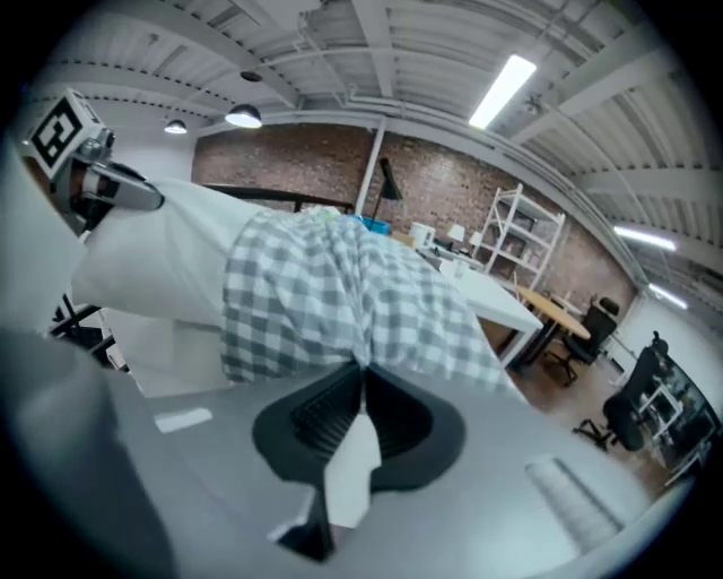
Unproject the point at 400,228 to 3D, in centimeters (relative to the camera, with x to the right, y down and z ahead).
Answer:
(61.1, -91.3, 280.4)

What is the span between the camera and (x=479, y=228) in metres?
2.477

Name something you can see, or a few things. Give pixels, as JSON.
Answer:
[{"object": "checked cloth", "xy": [329, 295]}, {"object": "pillow", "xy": [157, 261]}]

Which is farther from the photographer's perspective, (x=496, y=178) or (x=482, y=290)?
(x=496, y=178)

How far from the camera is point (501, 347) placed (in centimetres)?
169.7

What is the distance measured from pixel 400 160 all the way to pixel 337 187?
118.8 cm

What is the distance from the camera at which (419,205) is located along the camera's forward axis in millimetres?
2603

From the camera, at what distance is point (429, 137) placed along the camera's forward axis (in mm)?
2155

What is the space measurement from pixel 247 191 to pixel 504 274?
12.102ft

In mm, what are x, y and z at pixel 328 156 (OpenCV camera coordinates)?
(-662, -2280, 2643)

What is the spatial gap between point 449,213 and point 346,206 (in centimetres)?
169.7

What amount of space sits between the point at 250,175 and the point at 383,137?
302.4 centimetres

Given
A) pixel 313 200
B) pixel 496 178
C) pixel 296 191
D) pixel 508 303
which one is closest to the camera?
pixel 508 303

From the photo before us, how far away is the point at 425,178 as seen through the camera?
243.4 centimetres

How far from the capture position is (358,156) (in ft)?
8.341

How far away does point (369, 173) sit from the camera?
2.495m

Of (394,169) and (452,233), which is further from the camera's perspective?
(394,169)

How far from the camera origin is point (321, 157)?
2.671 m
